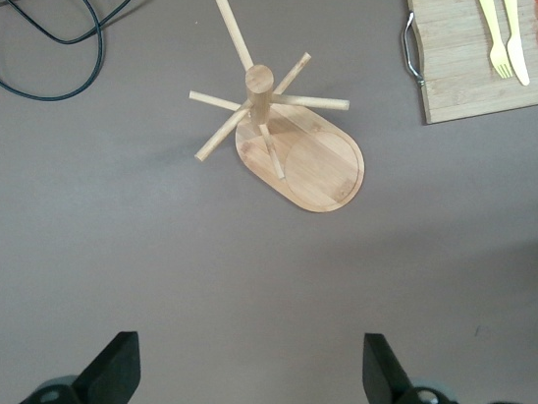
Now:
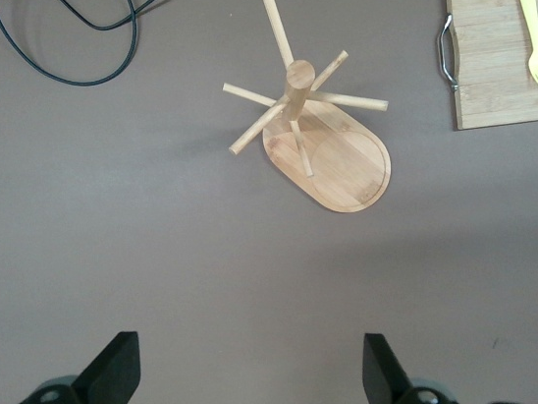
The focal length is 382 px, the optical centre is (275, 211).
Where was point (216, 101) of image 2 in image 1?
[187, 109]
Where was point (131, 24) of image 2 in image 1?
[96, 36]
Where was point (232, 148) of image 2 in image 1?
[197, 156]
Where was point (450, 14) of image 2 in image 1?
[411, 11]
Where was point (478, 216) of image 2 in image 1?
[453, 208]
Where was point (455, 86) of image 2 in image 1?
[421, 81]
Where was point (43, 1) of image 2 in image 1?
[5, 17]
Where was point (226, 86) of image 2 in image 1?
[192, 94]
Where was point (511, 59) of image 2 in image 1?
[473, 53]
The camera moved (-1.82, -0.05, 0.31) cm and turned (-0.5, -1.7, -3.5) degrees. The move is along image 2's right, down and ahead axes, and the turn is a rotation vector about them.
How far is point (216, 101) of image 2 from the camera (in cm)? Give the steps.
Same point in image 1: (187, 109)
Lens distortion: small
Corrected for the turn = (187, 109) rotated by (0.5, 1.7, 3.5) degrees = (205, 101)
Disparity in x = 205 - 216 = -11 px
Pixels from centre = 205 - 275 = -70 px
Depth = (focal length * move right - pixels from centre * move ahead) / disparity = (382 * (-1.82) - (-70) * 0.31) / (-11) = (-695.24 - (-21.7)) / (-11) = -673.54 / (-11) = 61.2 cm
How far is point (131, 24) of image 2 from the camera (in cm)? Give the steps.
Same point in image 1: (96, 36)
Lens distortion: small
Corrected for the turn = (96, 36) rotated by (0.5, 1.7, 3.5) degrees = (120, 24)
Disparity in x = 120 - 131 = -11 px
Pixels from centre = 120 - 275 = -155 px
Depth = (focal length * move right - pixels from centre * move ahead) / disparity = (382 * (-1.82) - (-155) * 0.31) / (-11) = (-695.24 - (-48.05)) / (-11) = -647.19 / (-11) = 58.8 cm
